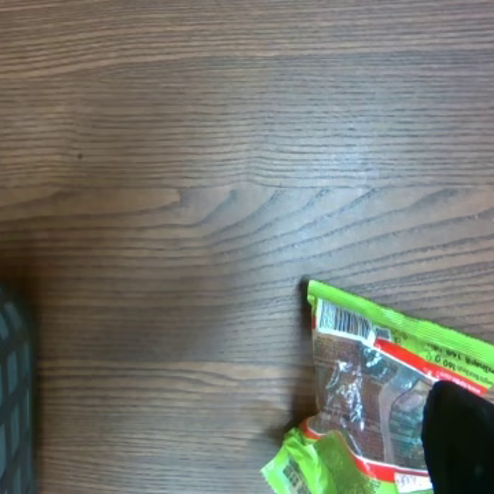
Q1. Please say whether the green packet lies to the right of the robot's hand.
1. Yes 2. No
A1. 1. Yes

Q2. up or down, end-effector frame, gripper line to the green packet, how far
1. 6.1 in down 2. 6.1 in up
A2. 1. 6.1 in down

